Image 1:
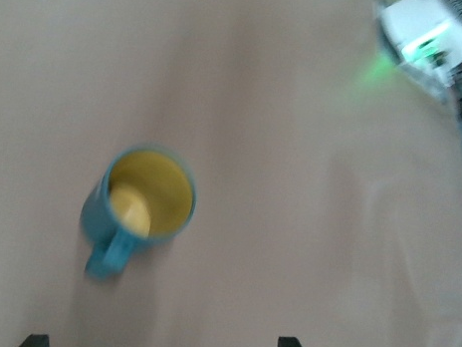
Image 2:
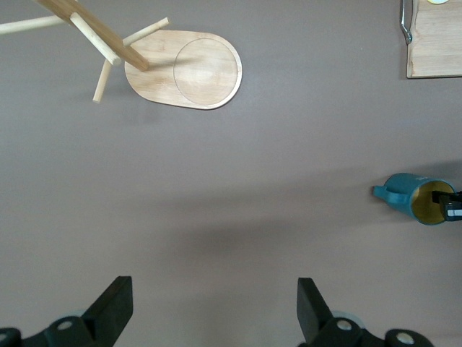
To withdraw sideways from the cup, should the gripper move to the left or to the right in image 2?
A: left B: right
A
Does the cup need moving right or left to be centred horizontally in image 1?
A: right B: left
A
